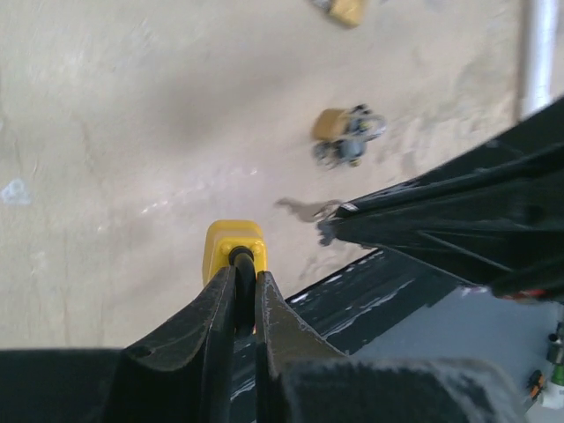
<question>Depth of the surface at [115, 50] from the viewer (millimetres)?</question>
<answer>It's about 243 millimetres away.</answer>
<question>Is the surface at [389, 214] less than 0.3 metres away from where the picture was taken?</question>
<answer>Yep</answer>
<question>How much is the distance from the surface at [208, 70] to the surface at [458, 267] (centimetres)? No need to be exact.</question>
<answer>Just about 22 centimetres.</answer>
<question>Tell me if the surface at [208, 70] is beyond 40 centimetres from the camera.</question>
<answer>Nope</answer>
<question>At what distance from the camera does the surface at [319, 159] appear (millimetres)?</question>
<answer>It's roughly 362 millimetres from the lens.</answer>
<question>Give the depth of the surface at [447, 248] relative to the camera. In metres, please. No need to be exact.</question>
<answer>The depth is 0.18 metres.</answer>
